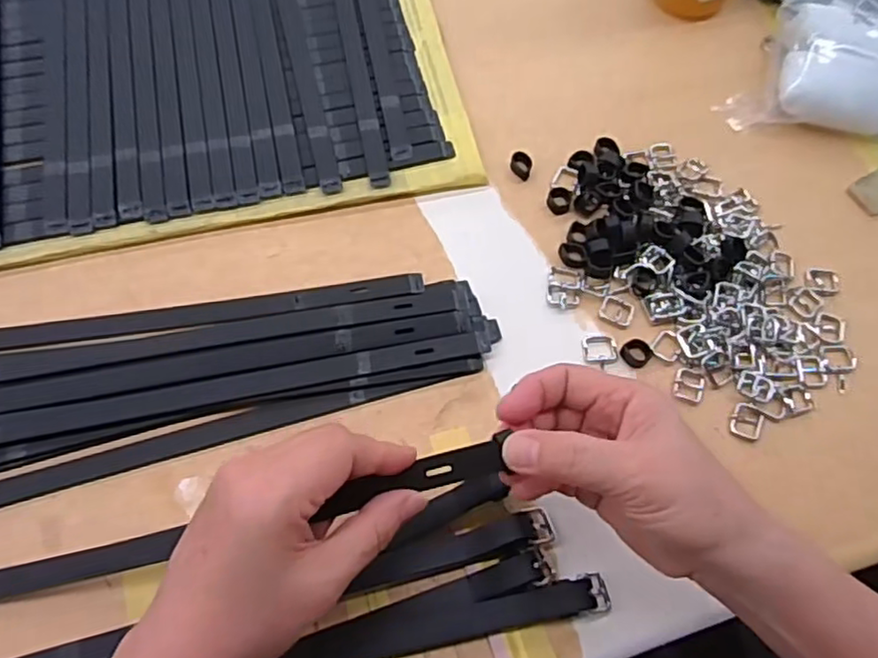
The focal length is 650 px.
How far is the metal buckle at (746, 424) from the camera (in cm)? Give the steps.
Opposite edges: (751, 404), (740, 438)
Real size ~ 2.3 cm
Size in pixels = sqrt((751 - 740)**2 + (438 - 404)**2) = 36 px
Depth = focal length * real size / size in pixels = 650 * 2.3 / 36 = 41.5 cm
